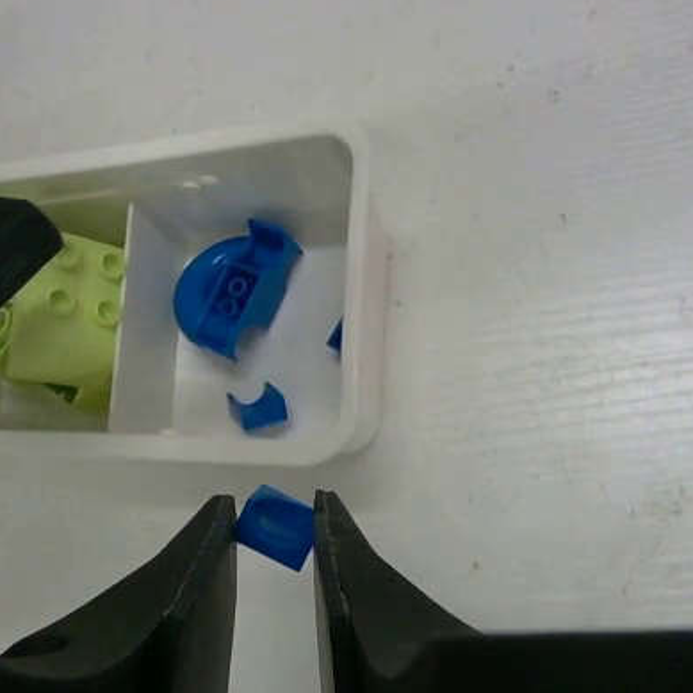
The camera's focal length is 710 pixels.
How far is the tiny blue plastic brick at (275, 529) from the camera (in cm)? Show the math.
Actual span ≈ 1.3 cm
Opposite edges: (263, 555), (291, 499)
Apparent span = √((291 - 263)² + (555 - 499)²) = 63 px
Depth = focal length · actual span / apparent span = 710 · 1.3 / 63 = 14.7 cm
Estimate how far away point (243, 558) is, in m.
0.255
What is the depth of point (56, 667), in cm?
6.3
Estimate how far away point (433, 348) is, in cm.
24.0
